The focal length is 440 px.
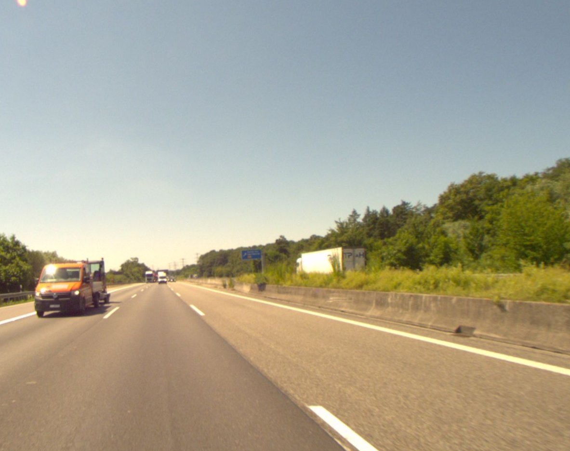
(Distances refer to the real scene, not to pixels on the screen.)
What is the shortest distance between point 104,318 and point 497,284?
12968mm

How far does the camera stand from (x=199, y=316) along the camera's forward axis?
16.4 m

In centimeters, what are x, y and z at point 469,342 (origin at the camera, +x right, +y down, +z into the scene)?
(372, 258, 1074)

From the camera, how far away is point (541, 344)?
9393 mm

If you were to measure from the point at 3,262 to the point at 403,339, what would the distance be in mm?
42940

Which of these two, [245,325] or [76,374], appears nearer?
[76,374]

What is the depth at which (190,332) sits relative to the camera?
12012mm

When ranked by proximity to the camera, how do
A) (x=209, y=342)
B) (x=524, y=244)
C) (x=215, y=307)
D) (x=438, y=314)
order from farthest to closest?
1. (x=524, y=244)
2. (x=215, y=307)
3. (x=438, y=314)
4. (x=209, y=342)

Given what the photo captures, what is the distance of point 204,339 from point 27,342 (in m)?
4.68

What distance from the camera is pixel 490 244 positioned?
53.0m

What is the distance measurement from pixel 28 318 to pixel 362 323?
13.3 meters

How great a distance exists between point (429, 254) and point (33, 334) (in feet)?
187

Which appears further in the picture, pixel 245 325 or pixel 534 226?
pixel 534 226

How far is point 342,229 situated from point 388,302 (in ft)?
199

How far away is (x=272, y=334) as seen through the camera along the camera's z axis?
1157cm

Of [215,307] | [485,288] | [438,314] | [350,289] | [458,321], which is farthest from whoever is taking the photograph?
[215,307]

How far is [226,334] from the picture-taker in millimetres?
11506

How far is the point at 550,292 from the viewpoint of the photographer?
10374 millimetres

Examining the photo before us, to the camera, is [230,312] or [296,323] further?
[230,312]

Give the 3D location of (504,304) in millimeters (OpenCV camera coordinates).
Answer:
(4231, 1702, 10556)

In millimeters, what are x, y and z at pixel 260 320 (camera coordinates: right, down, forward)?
(-893, 3183, 14842)

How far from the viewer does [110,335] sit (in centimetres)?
1135

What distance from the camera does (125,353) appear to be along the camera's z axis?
8.67m
